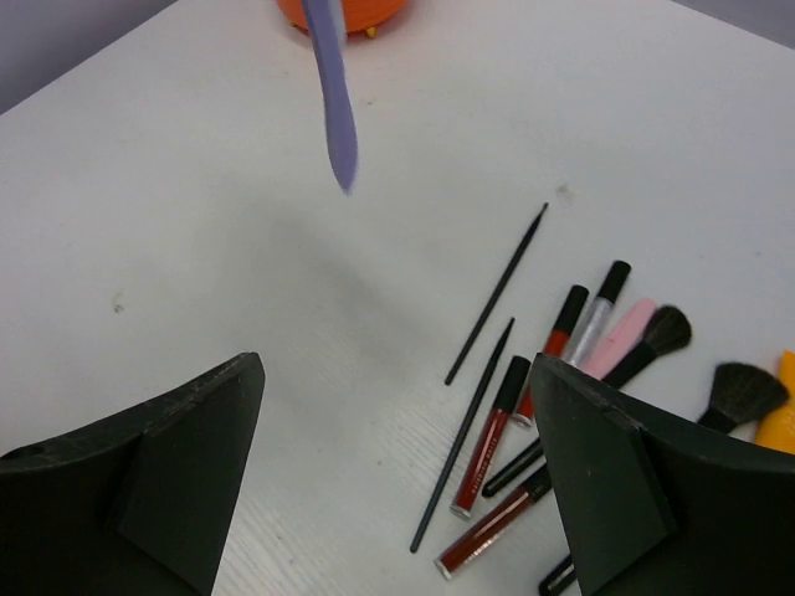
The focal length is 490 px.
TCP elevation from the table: 17 cm
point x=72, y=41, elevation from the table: 0 cm
